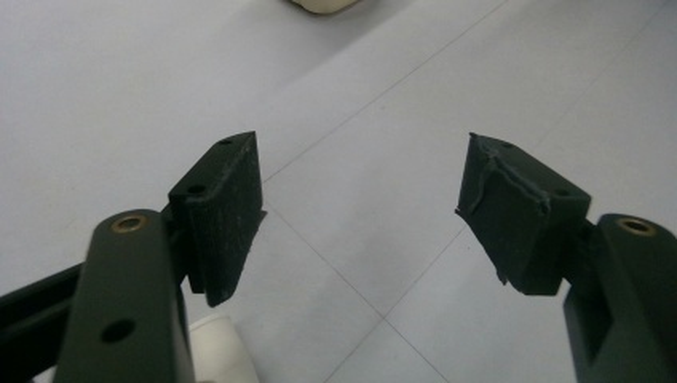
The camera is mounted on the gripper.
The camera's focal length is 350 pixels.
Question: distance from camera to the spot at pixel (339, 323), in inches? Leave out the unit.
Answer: 5.8

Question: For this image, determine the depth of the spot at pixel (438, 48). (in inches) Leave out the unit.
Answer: 9.6

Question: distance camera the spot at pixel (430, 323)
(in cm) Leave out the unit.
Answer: 14.7

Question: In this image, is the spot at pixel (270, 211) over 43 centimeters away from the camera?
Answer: No

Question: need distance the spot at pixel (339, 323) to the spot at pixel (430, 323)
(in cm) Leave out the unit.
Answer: 3.9

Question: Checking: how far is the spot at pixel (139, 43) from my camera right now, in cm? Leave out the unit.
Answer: 25.0

